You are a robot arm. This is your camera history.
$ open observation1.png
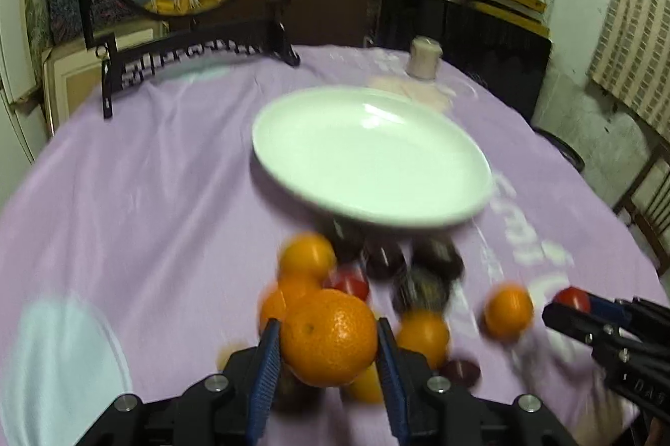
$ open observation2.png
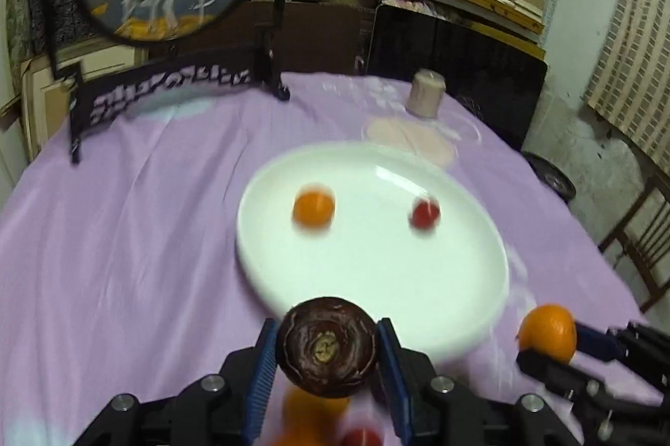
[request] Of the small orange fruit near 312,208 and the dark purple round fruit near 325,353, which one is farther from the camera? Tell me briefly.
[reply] Probably the small orange fruit.
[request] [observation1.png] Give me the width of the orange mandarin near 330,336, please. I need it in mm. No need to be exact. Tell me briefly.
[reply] Probably around 35 mm.
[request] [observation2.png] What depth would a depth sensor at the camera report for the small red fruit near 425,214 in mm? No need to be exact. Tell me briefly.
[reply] Roughly 297 mm.
